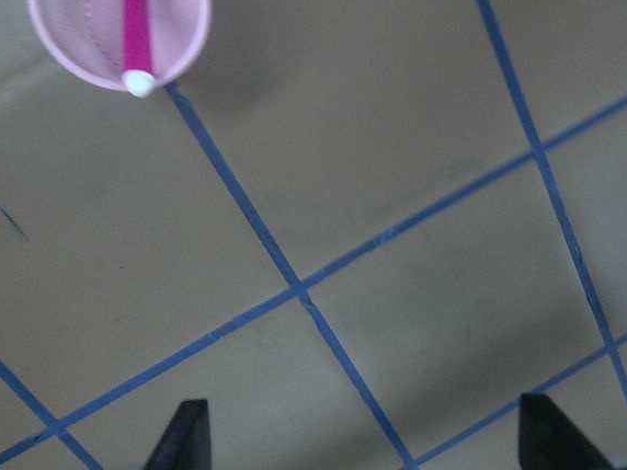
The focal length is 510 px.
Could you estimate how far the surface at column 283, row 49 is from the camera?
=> 37.8 centimetres
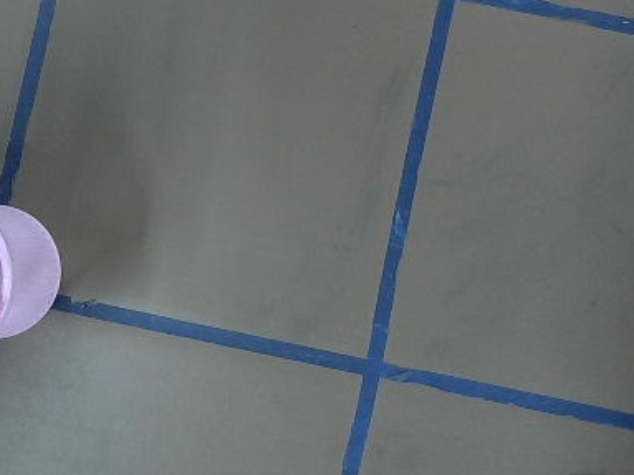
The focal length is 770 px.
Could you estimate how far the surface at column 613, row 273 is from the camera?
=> 48.6 centimetres
